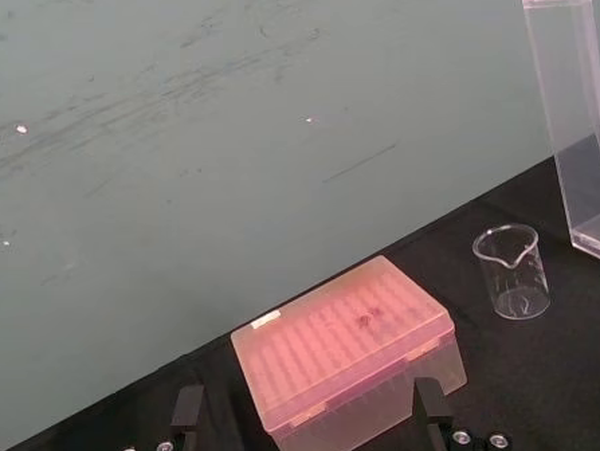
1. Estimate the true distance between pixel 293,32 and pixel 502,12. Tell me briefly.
The distance of pixel 293,32 from pixel 502,12 is about 0.296m.
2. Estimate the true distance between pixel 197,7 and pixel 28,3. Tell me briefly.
The distance of pixel 197,7 from pixel 28,3 is about 0.173m.
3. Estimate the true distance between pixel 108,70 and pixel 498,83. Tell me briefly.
The distance of pixel 108,70 from pixel 498,83 is about 0.515m.
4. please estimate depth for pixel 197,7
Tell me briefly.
Relative to the camera, pixel 197,7 sits at a depth of 0.580m.
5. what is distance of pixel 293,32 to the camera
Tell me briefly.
Measured from the camera, pixel 293,32 is 0.622m away.
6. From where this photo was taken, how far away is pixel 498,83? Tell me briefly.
The camera sees pixel 498,83 at a depth of 0.737m.
